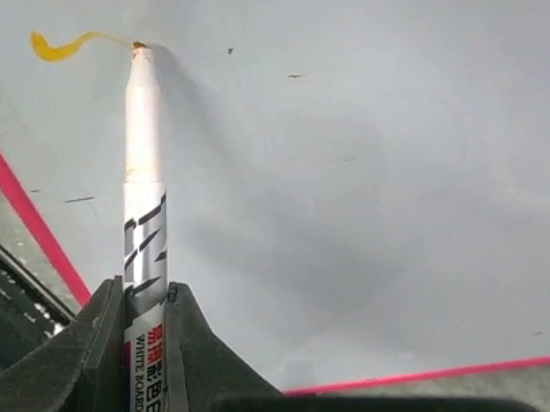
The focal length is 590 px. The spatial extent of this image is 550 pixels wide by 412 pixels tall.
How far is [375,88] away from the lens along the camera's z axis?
20.9 cm

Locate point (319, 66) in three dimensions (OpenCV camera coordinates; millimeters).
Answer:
(14, -45, 199)

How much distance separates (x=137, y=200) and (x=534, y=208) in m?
0.179

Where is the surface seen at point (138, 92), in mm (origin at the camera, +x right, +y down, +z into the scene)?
(-31, -26, 131)

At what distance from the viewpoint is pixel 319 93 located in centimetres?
20.5

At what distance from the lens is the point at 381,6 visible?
0.619ft

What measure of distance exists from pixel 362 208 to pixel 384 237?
0.061 feet

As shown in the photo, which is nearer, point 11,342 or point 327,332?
point 327,332

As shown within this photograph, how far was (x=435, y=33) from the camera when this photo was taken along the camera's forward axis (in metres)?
0.198

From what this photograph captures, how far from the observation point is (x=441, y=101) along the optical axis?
8.51 inches

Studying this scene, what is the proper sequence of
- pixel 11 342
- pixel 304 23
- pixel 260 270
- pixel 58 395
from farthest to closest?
pixel 11 342 > pixel 260 270 > pixel 304 23 > pixel 58 395

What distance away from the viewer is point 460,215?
0.252 m

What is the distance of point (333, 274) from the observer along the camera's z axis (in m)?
0.260

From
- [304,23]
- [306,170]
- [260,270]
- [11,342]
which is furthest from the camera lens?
[11,342]

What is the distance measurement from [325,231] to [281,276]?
1.08 inches

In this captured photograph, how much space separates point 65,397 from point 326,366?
0.237 meters

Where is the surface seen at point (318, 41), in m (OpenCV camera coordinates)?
(0.013, -0.052, 0.192)

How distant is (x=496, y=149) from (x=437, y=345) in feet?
0.365

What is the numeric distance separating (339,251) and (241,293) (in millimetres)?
45

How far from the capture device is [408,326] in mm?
288

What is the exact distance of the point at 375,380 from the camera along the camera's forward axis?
0.313 meters
